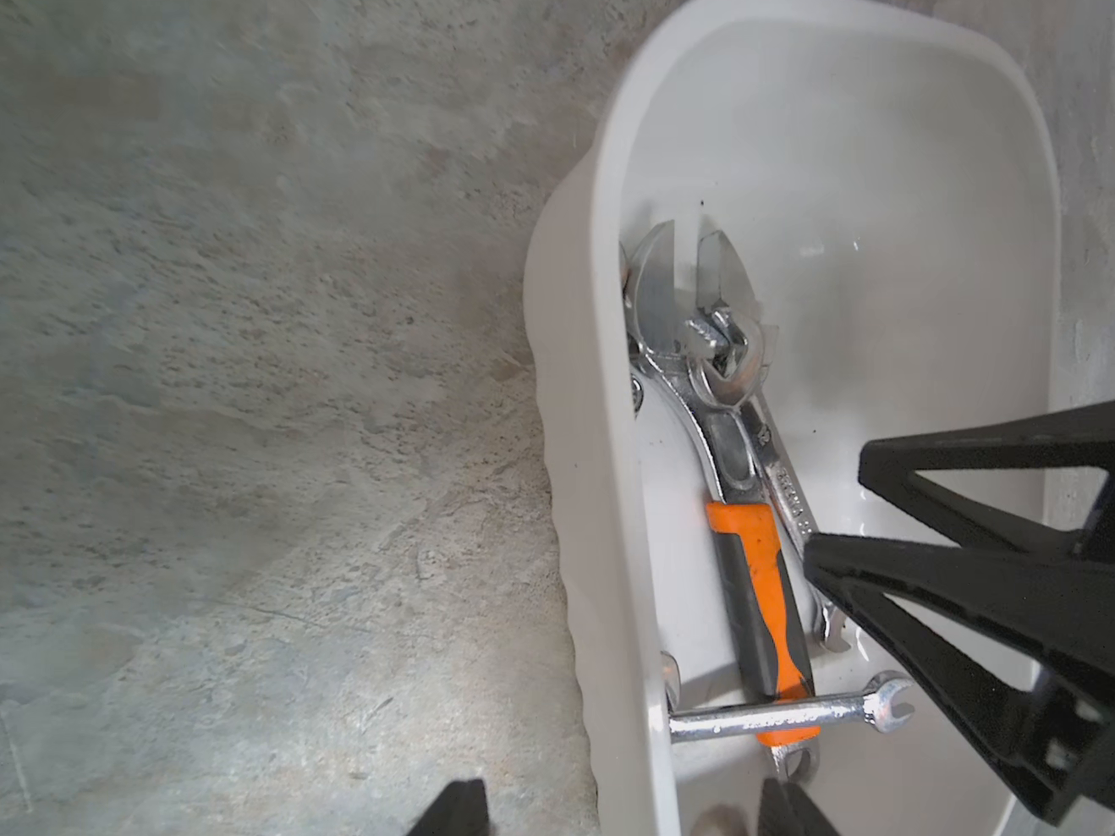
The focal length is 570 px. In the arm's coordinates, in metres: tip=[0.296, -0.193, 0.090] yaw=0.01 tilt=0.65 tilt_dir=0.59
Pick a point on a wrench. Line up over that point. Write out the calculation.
Wrench: pixel (872, 706)
Where the gripper would land: (485, 624)
Offset right in the image ~ 0.137 m
Offset up in the image ~ -0.049 m
Image right, in the arm's axes = (cos(yaw), sin(yaw)) = (cos(0.01), sin(0.01)) = (1.000, 0.010)
Image up, in the arm's axes = (-sin(yaw), cos(yaw)) = (-0.010, 1.000)
Move = offset right * image right + offset up * image up = 0.137 * (1.000, 0.010) + (-0.049) * (-0.010, 1.000) = (0.137, -0.048) m
Goal = tip + move = (0.296, -0.193) + (0.137, -0.048) = (0.433, -0.241) m
Length of the move = sqrt(0.137**2 + (-0.048)**2) = 0.145 m
Already lined up (within 0.02 m)? 0.145 >= 0.02, so no
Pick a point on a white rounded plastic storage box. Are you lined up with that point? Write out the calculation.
White rounded plastic storage box: pixel (821, 124)
Where the gripper would land: (485, 624)
Offset right in the image ~ 0.089 m
Offset up in the image ~ 0.131 m
Image right, in the arm's axes = (cos(yaw), sin(yaw)) = (cos(0.01), sin(0.01)) = (1.000, 0.010)
Image up, in the arm's axes = (-sin(yaw), cos(yaw)) = (-0.010, 1.000)
Move = offset right * image right + offset up * image up = 0.089 * (1.000, 0.010) + 0.131 * (-0.010, 1.000) = (0.088, 0.132) m
Goal = tip + move = (0.296, -0.193) + (0.088, 0.132) = (0.384, -0.061) m
Length of the move = sqrt(0.088**2 + 0.132**2) = 0.159 m
Lined up (within 0.02 m)? 0.159 >= 0.02, so no
